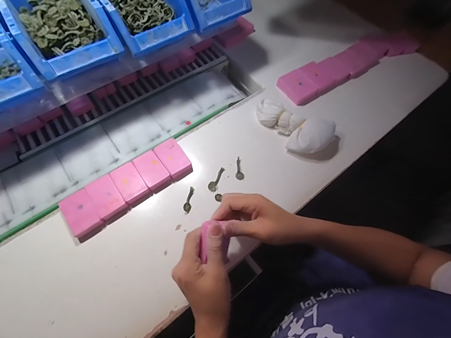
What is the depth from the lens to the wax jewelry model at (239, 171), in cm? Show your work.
Opposite edges: (237, 157), (242, 179)
Real size across the view ≈ 4.5 cm
Apparent size = √((242 - 237)² + (179 - 157)²) = 23 px
Focal length ≈ 220 px
Distance = focal length × real size / apparent size = 220 × 4.5 / 23 = 43.0 cm
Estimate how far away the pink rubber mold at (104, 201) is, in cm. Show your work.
Opposite edges: (93, 181), (116, 218)
Real size across the view ≈ 7.6 cm
Apparent size = √((116 - 93)² + (218 - 181)²) = 44 px
Distance = focal length × real size / apparent size = 220 × 7.6 / 44 = 38.0 cm
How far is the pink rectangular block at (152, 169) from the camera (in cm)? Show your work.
Opposite edges: (141, 154), (164, 188)
Real size across the view ≈ 7.5 cm
Apparent size = √((164 - 141)² + (188 - 154)²) = 41 px
Distance = focal length × real size / apparent size = 220 × 7.5 / 41 = 40.2 cm
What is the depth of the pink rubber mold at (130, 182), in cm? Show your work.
Opposite edges: (119, 167), (141, 202)
Real size across the view ≈ 7.5 cm
Apparent size = √((141 - 119)² + (202 - 167)²) = 41 px
Distance = focal length × real size / apparent size = 220 × 7.5 / 41 = 40.2 cm
